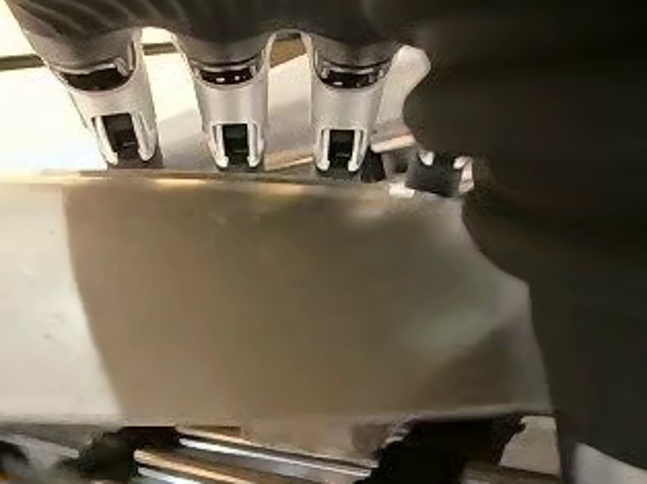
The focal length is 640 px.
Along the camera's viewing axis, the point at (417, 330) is 4 in out.
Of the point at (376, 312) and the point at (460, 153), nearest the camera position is the point at (460, 153).
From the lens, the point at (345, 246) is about 4 in away.
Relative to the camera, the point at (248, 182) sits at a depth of 4 in.
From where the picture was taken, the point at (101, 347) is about 3 in away.
